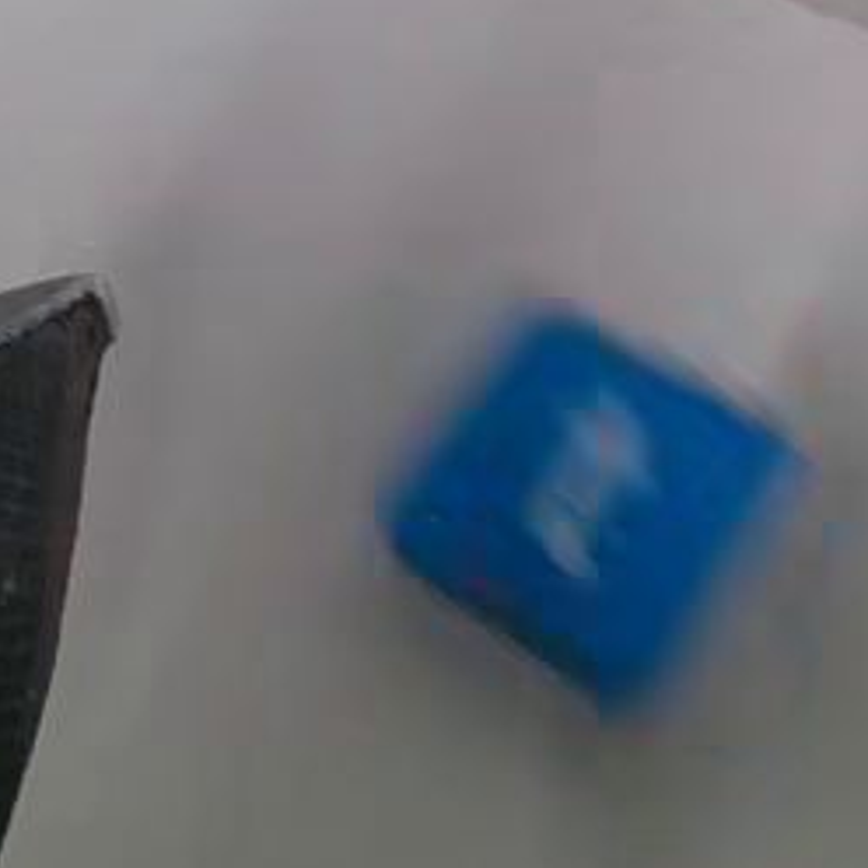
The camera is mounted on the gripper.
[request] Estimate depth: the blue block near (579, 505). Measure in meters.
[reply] 0.122
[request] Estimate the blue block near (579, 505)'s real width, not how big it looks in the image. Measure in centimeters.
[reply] 2.7
